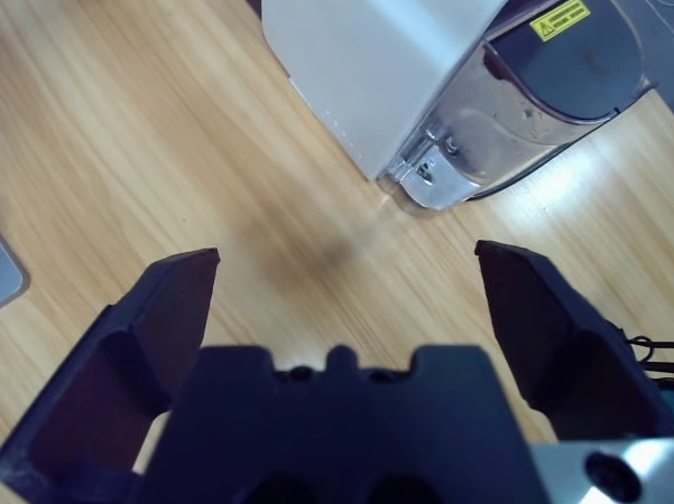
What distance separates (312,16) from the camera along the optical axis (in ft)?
0.80

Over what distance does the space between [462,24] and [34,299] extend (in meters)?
0.33

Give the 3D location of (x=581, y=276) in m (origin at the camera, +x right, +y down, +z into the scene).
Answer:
(0.258, 0.025, 0.346)

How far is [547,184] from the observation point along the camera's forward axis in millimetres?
363

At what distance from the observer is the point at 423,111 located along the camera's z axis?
0.700 feet

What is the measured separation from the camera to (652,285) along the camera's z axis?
0.36m

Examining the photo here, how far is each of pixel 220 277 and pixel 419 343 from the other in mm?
183

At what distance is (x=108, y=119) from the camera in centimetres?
28.4

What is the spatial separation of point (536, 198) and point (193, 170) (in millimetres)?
342

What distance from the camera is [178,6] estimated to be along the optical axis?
31.9 cm

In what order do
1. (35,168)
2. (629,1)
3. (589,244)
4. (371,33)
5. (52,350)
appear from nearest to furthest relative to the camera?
(371,33) < (52,350) < (35,168) < (589,244) < (629,1)

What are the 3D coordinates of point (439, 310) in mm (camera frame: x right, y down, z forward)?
(95, 55, 307)

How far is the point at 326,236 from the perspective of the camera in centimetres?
30.0

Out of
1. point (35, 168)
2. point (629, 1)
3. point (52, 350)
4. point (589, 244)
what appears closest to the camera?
point (52, 350)

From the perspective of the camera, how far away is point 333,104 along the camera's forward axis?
287mm

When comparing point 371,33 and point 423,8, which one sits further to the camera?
point 371,33

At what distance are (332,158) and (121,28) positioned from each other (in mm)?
220

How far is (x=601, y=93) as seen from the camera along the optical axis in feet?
0.56

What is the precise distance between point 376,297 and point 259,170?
0.504 feet

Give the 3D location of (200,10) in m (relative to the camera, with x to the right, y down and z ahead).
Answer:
(-0.129, -0.228, 0.323)

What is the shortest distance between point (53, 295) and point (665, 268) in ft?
1.99

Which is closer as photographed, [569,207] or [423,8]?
[423,8]
